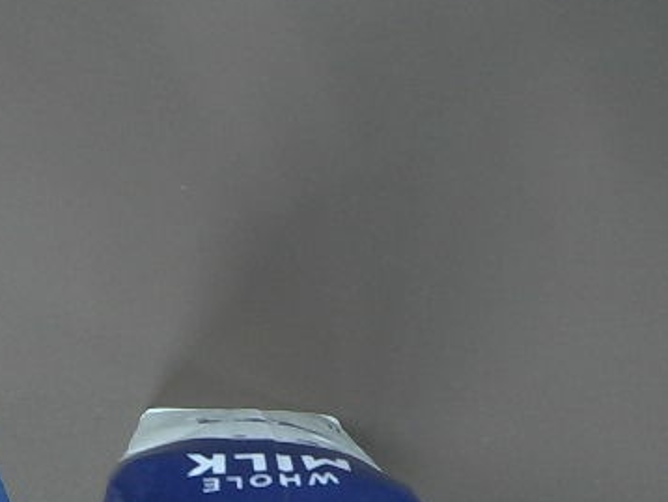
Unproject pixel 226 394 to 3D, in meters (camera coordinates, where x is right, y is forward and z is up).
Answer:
(-0.041, 0.329, -0.054)

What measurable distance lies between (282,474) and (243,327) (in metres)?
0.12

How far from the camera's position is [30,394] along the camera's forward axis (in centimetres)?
31.8

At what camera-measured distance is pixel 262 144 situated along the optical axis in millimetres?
338

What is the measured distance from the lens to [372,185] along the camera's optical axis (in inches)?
13.52

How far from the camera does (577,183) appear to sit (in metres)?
0.36

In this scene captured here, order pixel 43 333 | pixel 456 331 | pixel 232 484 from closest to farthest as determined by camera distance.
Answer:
pixel 232 484 < pixel 43 333 < pixel 456 331

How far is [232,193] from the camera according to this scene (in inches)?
13.18

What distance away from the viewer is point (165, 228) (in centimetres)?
33.0

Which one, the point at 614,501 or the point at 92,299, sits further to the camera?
the point at 614,501

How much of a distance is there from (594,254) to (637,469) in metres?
0.08

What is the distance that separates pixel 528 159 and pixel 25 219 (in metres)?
0.20

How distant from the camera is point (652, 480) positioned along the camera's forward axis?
1.151ft

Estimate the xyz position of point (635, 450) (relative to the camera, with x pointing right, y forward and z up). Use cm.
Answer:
(11.4, 35.1, -7.5)

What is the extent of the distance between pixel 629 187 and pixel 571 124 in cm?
3.4

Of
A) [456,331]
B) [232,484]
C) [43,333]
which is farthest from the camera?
[456,331]

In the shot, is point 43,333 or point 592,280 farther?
point 592,280

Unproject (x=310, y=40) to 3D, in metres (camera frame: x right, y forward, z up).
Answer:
(-0.009, 0.344, 0.085)

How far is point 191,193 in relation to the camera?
33.2cm

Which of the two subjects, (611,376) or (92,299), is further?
(611,376)

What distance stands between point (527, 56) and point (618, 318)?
4.29 inches

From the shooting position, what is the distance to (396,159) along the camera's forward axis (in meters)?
0.34
